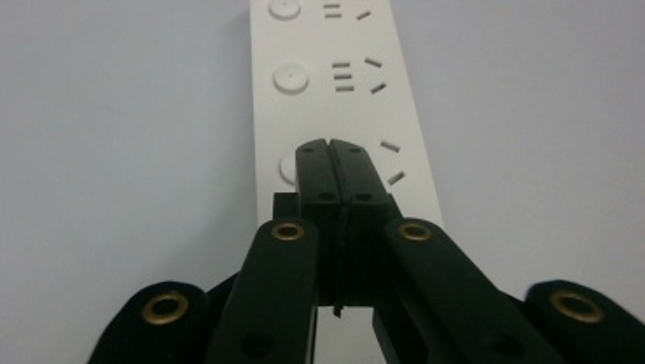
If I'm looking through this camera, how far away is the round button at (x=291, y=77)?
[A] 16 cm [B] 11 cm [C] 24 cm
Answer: A
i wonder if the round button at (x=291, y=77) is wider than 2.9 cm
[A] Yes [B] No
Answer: B
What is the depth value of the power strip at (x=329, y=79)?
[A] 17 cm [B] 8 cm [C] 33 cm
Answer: A
